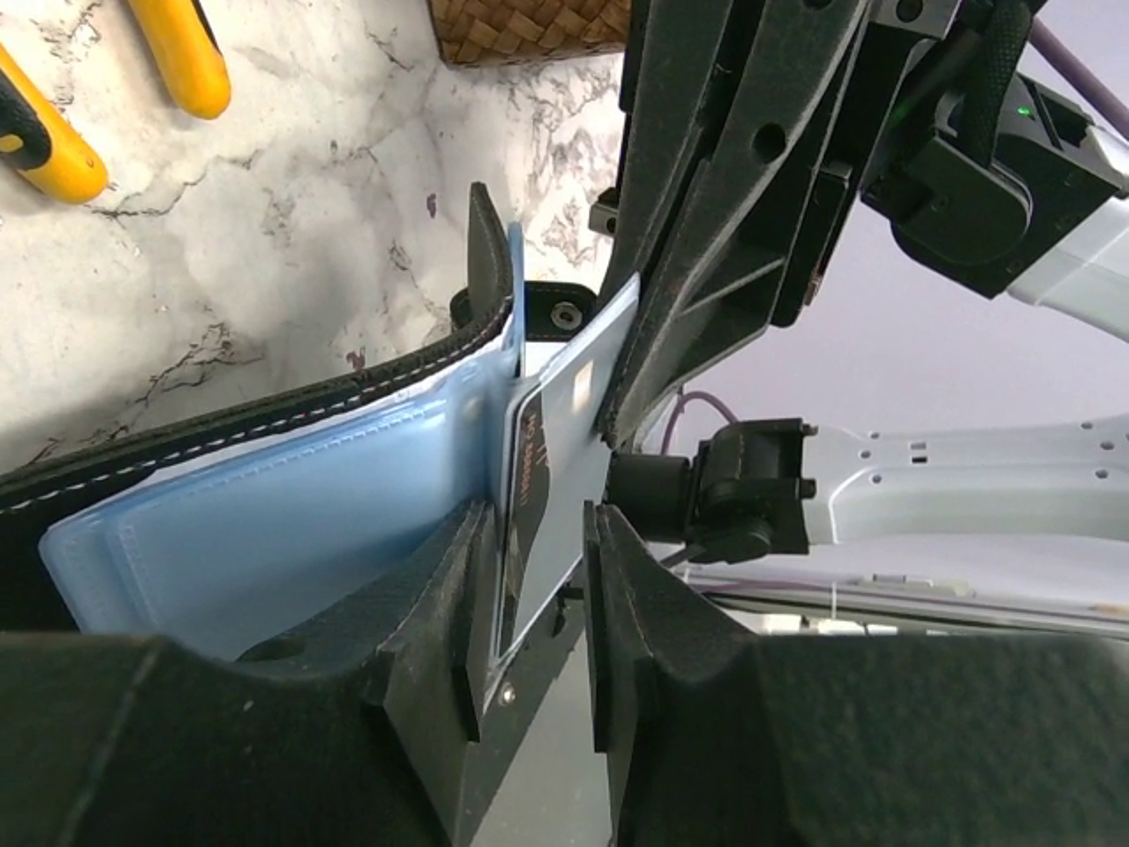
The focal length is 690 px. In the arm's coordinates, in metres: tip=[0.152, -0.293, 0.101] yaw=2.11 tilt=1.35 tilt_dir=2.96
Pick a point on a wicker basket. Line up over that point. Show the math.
Wicker basket: pixel (480, 30)
Spot straight below the gripper: (530, 519)
Offset right in the picture ~ 0.108 m, ignoring height (the point only appears left of the landing spot because of the viewpoint)
Offset up in the picture ~ 0.166 m
Picture right, in the arm's axes = (cos(yaw), sin(yaw)) = (cos(2.11), sin(2.11)) = (-0.513, 0.858)
Picture up, in the arm's axes = (-sin(yaw), cos(yaw)) = (-0.858, -0.513)
Move = offset right * picture right + offset up * picture up = 0.108 * (-0.513, 0.858) + 0.166 * (-0.858, -0.513) = (-0.198, 0.008) m
New position = tip + move = (0.152, -0.293) + (-0.198, 0.008) = (-0.046, -0.285) m
Distance to move = sqrt((-0.198)**2 + 0.008**2) = 0.198 m
Lined up before the move (within 0.02 m)? 0.198 >= 0.02, so no
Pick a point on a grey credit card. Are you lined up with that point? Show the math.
Grey credit card: pixel (558, 459)
Spot straight below the gripper: (530, 519)
Offset right in the picture ~ 0.007 m
Offset up in the picture ~ 0.012 m
Picture right, in the arm's axes = (cos(yaw), sin(yaw)) = (cos(2.11), sin(2.11)) = (-0.513, 0.858)
Picture up, in the arm's axes = (-sin(yaw), cos(yaw)) = (-0.858, -0.513)
Move = offset right * picture right + offset up * picture up = 0.007 * (-0.513, 0.858) + 0.012 * (-0.858, -0.513) = (-0.014, 0.000) m
New position = tip + move = (0.152, -0.293) + (-0.014, 0.000) = (0.138, -0.293) m
Distance to move = sqrt((-0.014)**2 + 0.000**2) = 0.014 m
Lined up (within 0.02 m)? 0.014 < 0.02, so yes
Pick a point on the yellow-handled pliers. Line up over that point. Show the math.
Yellow-handled pliers: pixel (41, 145)
Spot straight below the gripper: (530, 519)
Offset right in the picture ~ -0.051 m
Offset up in the picture ~ 0.071 m
Picture right, in the arm's axes = (cos(yaw), sin(yaw)) = (cos(2.11), sin(2.11)) = (-0.513, 0.858)
Picture up, in the arm's axes = (-sin(yaw), cos(yaw)) = (-0.858, -0.513)
Move = offset right * picture right + offset up * picture up = -0.051 * (-0.513, 0.858) + 0.071 * (-0.858, -0.513) = (-0.035, -0.080) m
New position = tip + move = (0.152, -0.293) + (-0.035, -0.080) = (0.117, -0.373) m
Distance to move = sqrt((-0.035)**2 + (-0.080)**2) = 0.087 m
Lined up before the move (within 0.02 m)? 0.087 >= 0.02, so no
